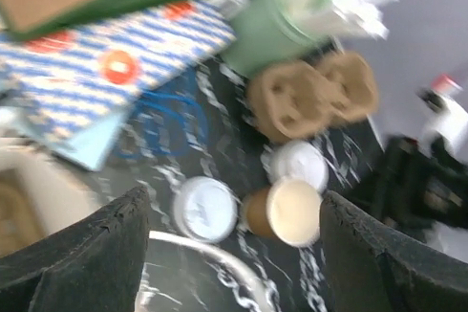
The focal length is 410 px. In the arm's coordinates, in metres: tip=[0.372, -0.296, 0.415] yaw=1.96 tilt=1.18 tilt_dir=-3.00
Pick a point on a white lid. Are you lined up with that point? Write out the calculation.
White lid: pixel (203, 210)
Going straight down, the gripper lands at: (62, 229)
Gap right in the picture ≈ 0.173 m
Gap up in the picture ≈ 0.030 m
Picture right, in the arm's axes = (cos(yaw), sin(yaw)) = (cos(1.96), sin(1.96)) = (-0.379, 0.925)
Picture up, in the arm's axes = (-sin(yaw), cos(yaw)) = (-0.925, -0.379)
Move = gap right × picture right + gap up × picture up = 0.173 × (-0.379, 0.925) + 0.030 × (-0.925, -0.379) = (-0.093, 0.149) m
Target = tip + move = (0.372, -0.296) + (-0.093, 0.149) = (0.279, -0.147) m
Distance to move = √((-0.093)² + 0.149²) = 0.176 m
Lined up (within 0.02 m)? 0.176 ≥ 0.02, so no
